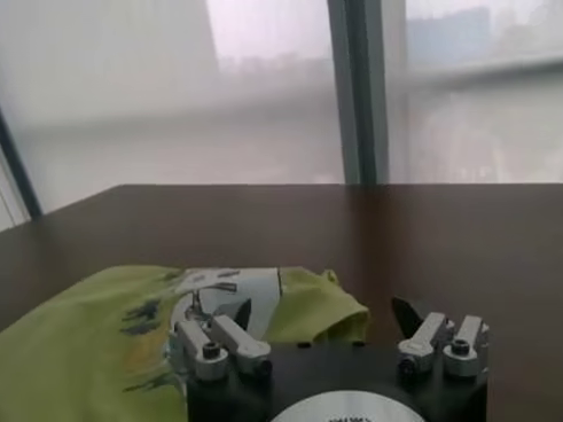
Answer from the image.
the point at 547,219 depth from viewpoint ... 41 cm
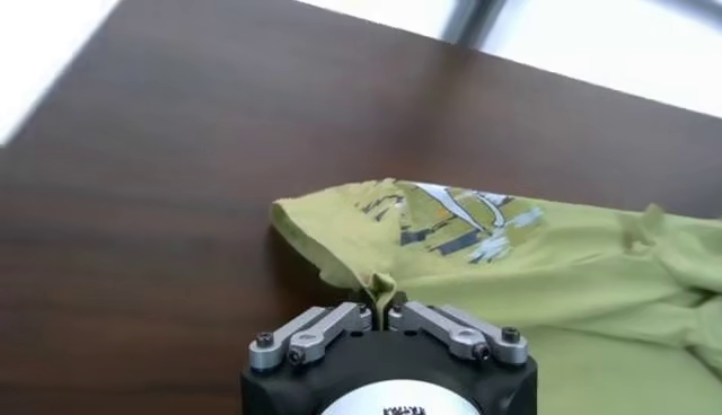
the point at 601,277 depth from viewpoint ... 28 cm
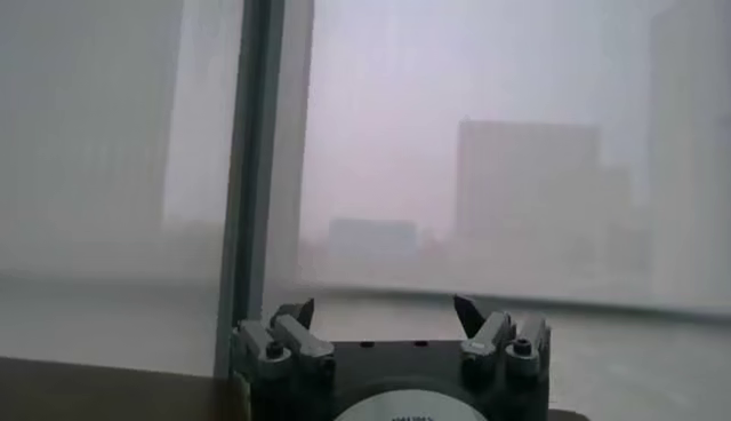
the point at 211,227 depth from viewpoint ... 87 cm
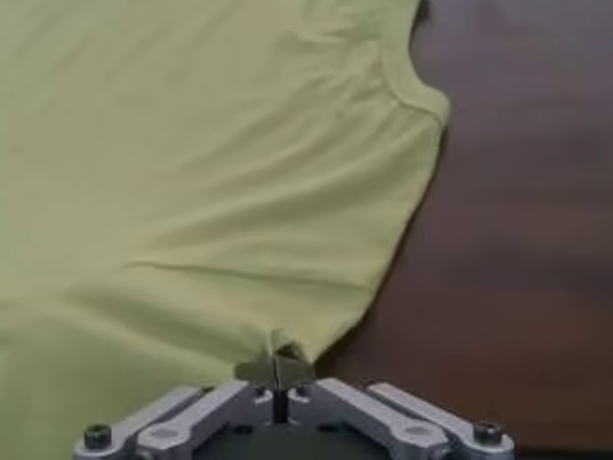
the point at 473,148 depth from viewpoint ... 35 cm
